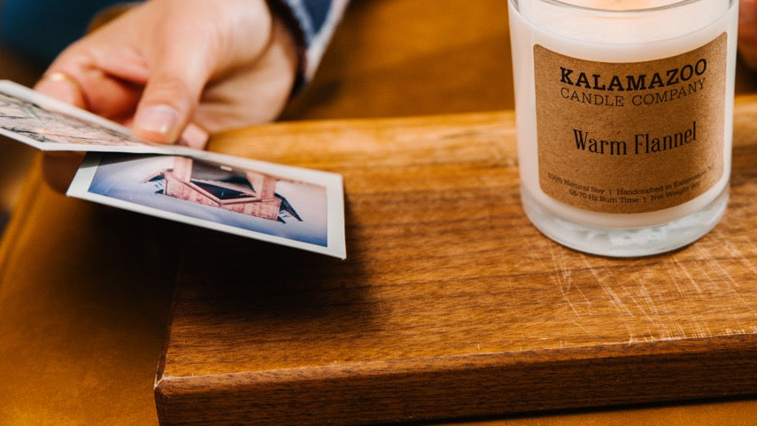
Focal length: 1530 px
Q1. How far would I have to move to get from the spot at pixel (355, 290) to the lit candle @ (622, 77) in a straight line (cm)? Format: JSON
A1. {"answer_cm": 12.0}

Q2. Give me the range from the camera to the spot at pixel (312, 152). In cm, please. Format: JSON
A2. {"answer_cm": 58.9}

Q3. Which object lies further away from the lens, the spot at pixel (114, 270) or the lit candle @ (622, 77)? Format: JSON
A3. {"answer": "spot at pixel (114, 270)"}

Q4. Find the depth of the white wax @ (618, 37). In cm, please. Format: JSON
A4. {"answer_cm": 49.0}

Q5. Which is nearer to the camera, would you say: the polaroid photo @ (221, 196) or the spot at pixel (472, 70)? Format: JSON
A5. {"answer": "polaroid photo @ (221, 196)"}

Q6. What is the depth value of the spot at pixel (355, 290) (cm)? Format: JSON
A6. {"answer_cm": 52.2}

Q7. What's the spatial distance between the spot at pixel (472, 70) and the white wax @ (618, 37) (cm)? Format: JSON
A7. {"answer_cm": 19.9}

